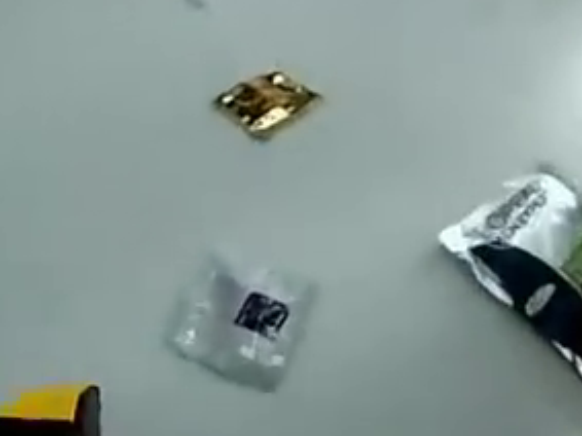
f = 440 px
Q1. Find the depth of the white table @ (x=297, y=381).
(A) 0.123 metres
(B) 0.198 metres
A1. B

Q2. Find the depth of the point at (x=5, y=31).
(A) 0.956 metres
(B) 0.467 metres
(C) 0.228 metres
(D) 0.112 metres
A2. B

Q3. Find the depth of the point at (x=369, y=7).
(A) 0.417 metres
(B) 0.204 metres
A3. A

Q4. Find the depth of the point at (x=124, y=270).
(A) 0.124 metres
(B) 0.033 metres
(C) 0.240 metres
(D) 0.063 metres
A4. C

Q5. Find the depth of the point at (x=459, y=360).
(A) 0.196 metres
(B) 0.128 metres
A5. A

